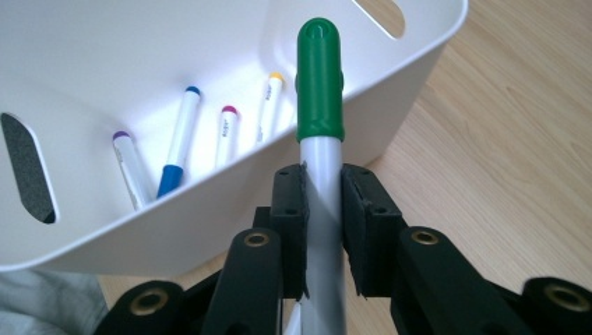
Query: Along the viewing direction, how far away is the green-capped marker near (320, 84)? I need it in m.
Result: 0.100 m.
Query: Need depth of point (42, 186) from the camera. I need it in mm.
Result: 204 mm.
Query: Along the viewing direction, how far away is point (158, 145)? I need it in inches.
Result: 11.4 in.
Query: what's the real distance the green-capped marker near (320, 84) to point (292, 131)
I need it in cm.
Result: 2.0 cm.
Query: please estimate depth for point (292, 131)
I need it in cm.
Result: 11.1 cm.
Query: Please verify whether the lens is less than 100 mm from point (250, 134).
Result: No.
